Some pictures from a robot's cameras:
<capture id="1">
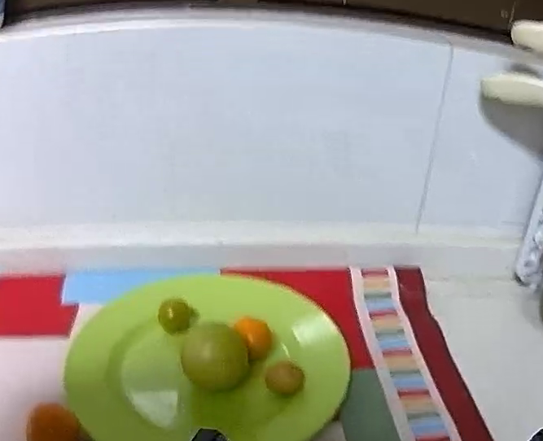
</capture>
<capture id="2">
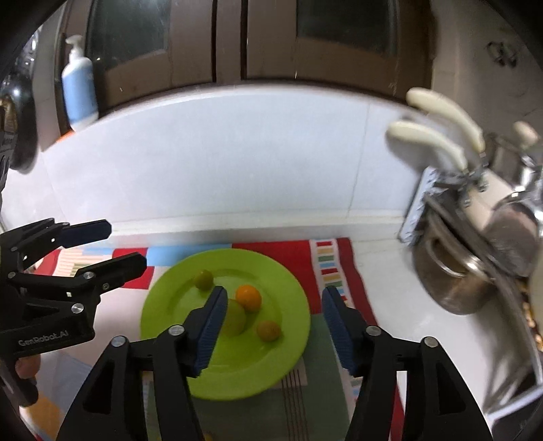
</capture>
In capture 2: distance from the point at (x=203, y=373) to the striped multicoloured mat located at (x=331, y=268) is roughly 0.236 metres
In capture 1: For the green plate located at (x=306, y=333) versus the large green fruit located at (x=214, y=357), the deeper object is the green plate.
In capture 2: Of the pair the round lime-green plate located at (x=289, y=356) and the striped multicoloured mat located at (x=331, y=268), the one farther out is the striped multicoloured mat.
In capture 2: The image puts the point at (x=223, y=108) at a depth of 0.226 metres.
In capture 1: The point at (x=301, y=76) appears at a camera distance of 0.434 metres.
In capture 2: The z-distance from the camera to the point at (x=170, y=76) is 0.229 metres.
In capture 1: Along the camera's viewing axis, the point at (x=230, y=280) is 0.463 metres out.
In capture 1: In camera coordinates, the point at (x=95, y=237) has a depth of 0.478 metres.
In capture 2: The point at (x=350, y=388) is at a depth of 0.179 metres.
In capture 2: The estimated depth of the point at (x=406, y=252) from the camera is 0.350 metres.
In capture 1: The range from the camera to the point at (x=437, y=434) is 0.320 metres.
